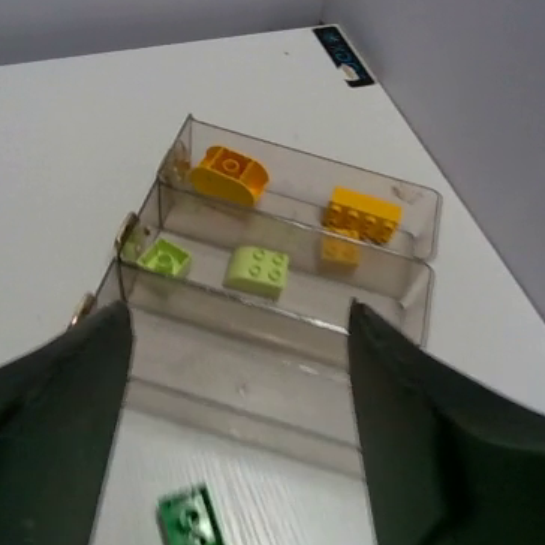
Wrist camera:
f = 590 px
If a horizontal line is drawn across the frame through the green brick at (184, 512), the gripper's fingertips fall above it.
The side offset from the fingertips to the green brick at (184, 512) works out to 4 cm to the left.
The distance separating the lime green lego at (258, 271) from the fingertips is 33 cm.
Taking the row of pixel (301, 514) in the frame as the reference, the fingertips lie above it.
